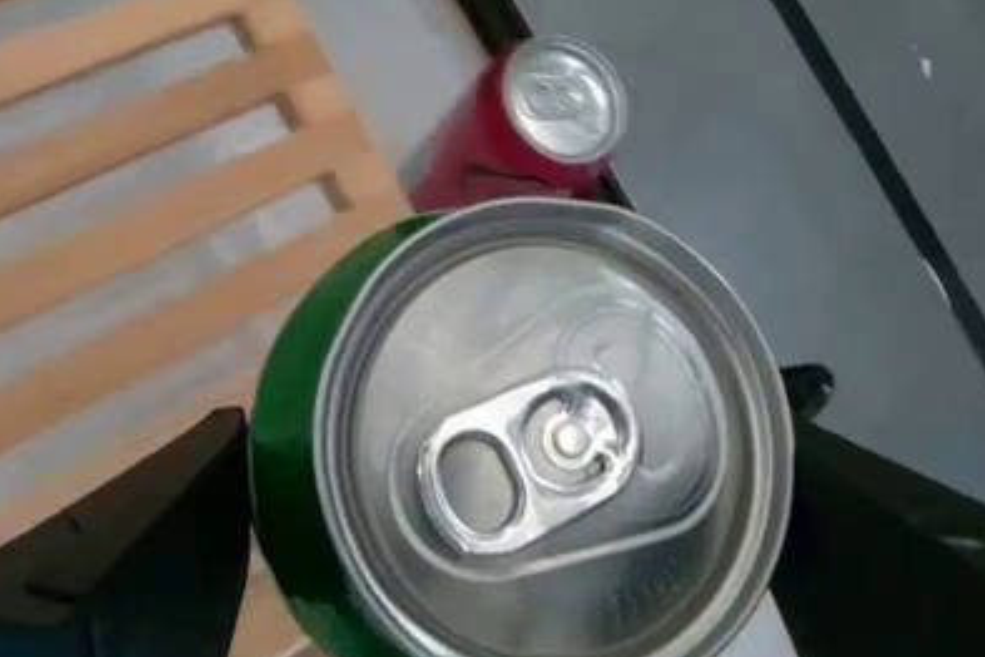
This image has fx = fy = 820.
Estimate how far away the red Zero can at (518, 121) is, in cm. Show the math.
Actual size ≈ 8.3 cm
Opposite edges: (438, 128), (626, 112)
Size in the image = √((626 − 438)² + (128 − 112)²) = 189 px
Depth = focal length × actual size / size in the image = 820 × 8.3 / 189 = 36.0 cm
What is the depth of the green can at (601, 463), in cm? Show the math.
Actual size ≈ 6.1 cm
Opposite edges: (251, 463), (790, 463)
Size in the image = 790 − 251 = 539 px
Depth = focal length × actual size / size in the image = 820 × 6.1 / 539 = 9.3 cm
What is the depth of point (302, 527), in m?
0.09
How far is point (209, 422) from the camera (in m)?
0.10
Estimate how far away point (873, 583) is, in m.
0.08
